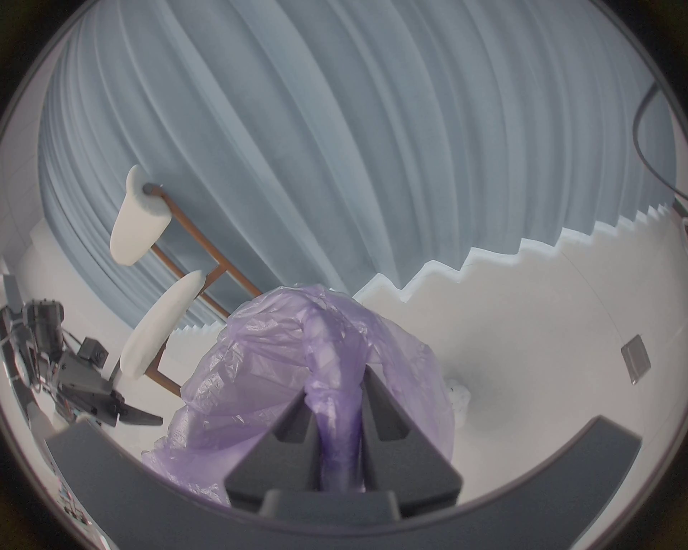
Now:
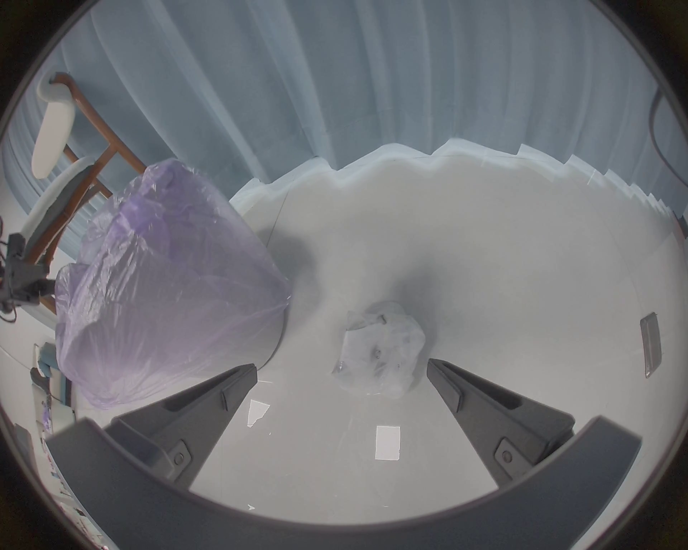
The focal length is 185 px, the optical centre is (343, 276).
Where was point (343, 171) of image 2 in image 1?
[405, 288]
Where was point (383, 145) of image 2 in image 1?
[426, 263]
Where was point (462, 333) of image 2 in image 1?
[491, 386]
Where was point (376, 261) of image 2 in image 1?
[439, 353]
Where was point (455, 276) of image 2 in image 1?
[484, 356]
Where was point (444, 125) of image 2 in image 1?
[466, 247]
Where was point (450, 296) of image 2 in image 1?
[482, 367]
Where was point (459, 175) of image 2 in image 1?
[479, 281]
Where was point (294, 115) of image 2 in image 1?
[365, 249]
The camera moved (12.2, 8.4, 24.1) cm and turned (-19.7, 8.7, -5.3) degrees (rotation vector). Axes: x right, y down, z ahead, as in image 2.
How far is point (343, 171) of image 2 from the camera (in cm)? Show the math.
Same point in image 1: (405, 288)
Lens distortion: too large to triangulate
Depth ≈ 44.0 cm
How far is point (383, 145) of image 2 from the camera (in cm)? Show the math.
Same point in image 1: (426, 263)
Lens distortion: too large to triangulate
Depth ≈ 40.8 cm
